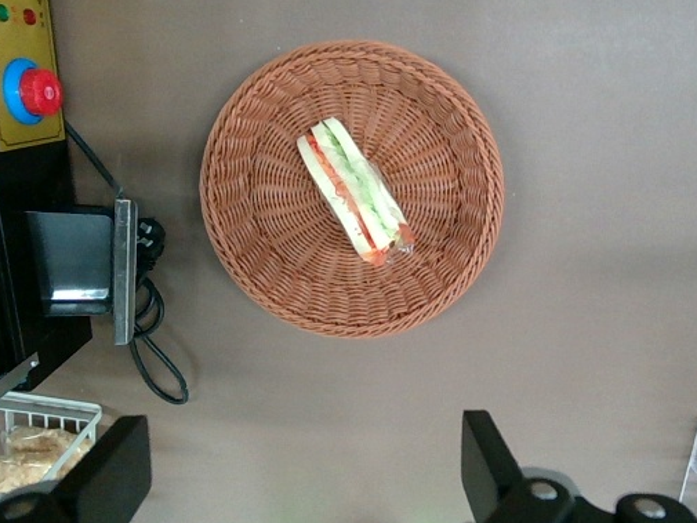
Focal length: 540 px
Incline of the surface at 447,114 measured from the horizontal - 62°
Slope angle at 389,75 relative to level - 63°
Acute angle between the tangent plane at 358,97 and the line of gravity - 90°
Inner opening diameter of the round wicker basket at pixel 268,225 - 0.276 m
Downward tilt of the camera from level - 70°
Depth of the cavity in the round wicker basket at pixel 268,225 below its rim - 0.044 m
